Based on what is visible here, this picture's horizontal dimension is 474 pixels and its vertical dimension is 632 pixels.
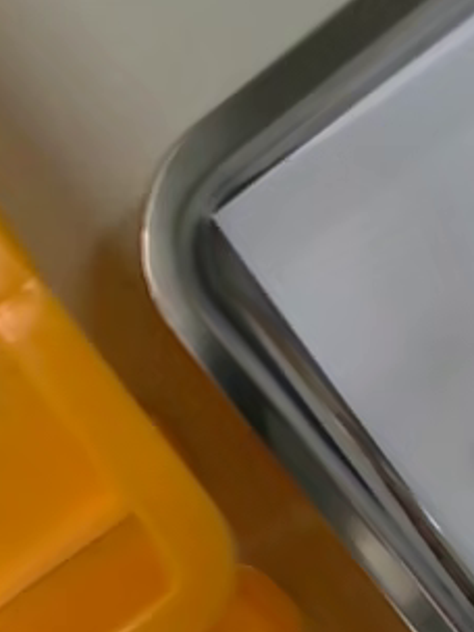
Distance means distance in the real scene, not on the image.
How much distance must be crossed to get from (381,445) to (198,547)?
9.0cm

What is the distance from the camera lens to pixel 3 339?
184 mm

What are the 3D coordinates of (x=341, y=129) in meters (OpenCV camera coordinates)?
(0.031, -0.055, 0.250)

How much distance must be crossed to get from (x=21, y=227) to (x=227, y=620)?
0.129 metres

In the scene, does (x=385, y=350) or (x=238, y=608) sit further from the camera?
(x=385, y=350)

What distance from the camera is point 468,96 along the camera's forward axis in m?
0.253

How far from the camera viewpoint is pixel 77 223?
0.815ft

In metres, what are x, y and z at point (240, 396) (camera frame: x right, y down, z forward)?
(0.001, 0.022, 0.226)

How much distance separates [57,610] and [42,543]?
3.1 centimetres

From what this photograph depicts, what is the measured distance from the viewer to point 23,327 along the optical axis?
183 mm

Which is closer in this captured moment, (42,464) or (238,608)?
(238,608)

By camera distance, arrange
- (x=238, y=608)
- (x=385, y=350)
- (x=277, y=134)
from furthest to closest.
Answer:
(x=385, y=350) → (x=277, y=134) → (x=238, y=608)

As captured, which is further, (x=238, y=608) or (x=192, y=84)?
(x=192, y=84)

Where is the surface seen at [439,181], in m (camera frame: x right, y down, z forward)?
(0.061, -0.040, 0.254)

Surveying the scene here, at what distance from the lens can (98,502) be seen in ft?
0.835

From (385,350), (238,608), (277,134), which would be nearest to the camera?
(238,608)

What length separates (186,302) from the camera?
22.3cm

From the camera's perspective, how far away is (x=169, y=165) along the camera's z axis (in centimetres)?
22.0

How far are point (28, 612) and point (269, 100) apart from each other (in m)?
0.164

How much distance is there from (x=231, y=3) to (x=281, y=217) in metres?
0.063

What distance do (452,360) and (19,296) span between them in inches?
5.55

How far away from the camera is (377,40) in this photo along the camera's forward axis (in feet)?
0.726

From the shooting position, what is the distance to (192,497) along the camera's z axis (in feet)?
0.623
